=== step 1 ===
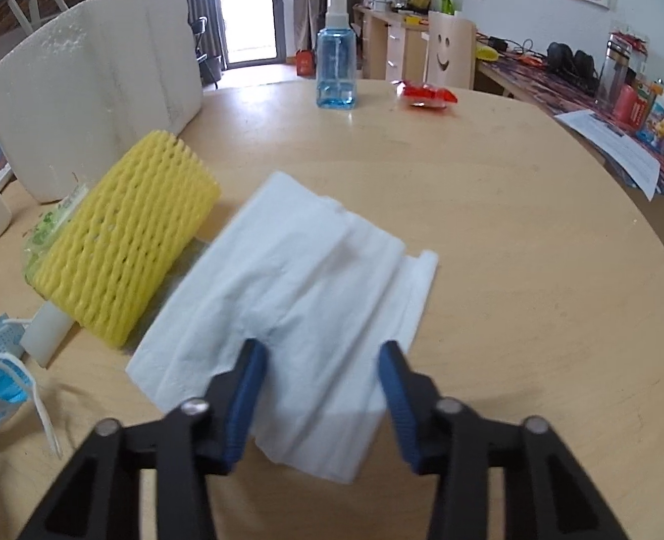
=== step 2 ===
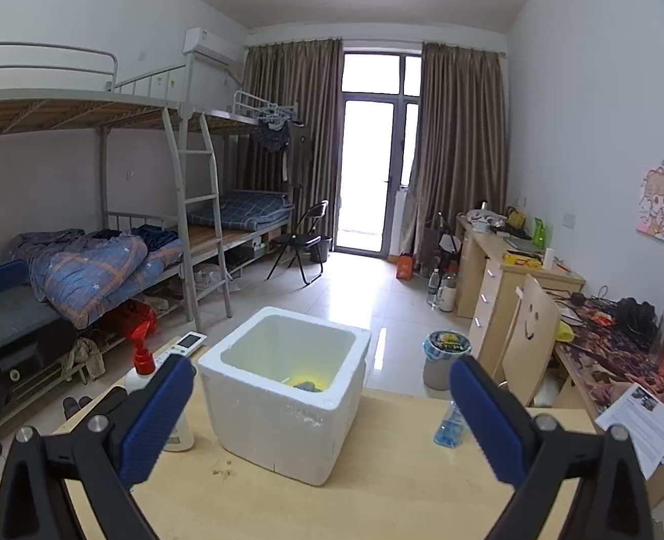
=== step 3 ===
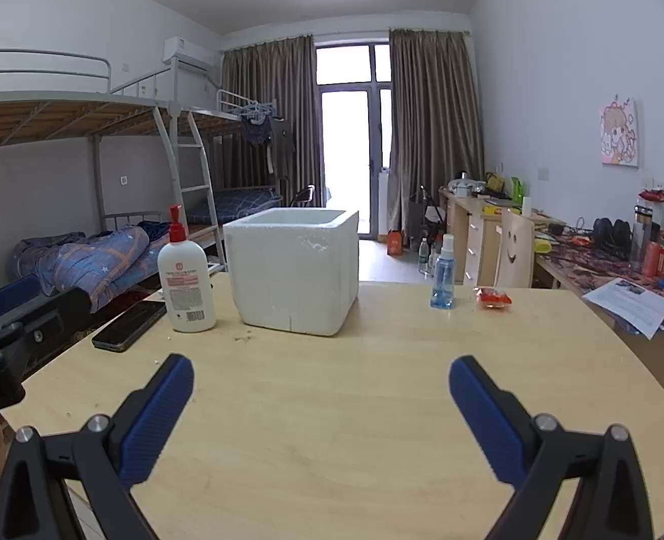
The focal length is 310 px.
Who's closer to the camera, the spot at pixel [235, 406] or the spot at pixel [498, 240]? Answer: the spot at pixel [235, 406]
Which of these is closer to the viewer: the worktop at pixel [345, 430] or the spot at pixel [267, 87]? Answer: the worktop at pixel [345, 430]
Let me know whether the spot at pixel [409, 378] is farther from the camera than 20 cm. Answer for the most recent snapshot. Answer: yes
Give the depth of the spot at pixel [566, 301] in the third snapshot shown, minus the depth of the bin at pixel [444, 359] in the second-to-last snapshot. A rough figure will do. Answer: -101 cm
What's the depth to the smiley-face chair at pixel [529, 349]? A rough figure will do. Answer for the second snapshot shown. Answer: around 86 cm
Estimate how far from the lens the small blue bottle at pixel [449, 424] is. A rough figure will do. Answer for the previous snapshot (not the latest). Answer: around 41 cm
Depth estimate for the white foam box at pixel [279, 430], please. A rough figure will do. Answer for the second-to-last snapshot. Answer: around 31 cm
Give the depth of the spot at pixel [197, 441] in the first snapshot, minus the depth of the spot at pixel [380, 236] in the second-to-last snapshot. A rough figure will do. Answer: -376 cm
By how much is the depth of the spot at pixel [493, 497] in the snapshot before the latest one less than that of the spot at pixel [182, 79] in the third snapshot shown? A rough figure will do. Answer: 256 cm
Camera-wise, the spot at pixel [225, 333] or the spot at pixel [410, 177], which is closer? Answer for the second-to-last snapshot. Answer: the spot at pixel [225, 333]
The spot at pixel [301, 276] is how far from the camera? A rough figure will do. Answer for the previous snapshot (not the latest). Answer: around 308 cm
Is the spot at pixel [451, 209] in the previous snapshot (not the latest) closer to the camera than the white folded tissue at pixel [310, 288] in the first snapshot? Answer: no
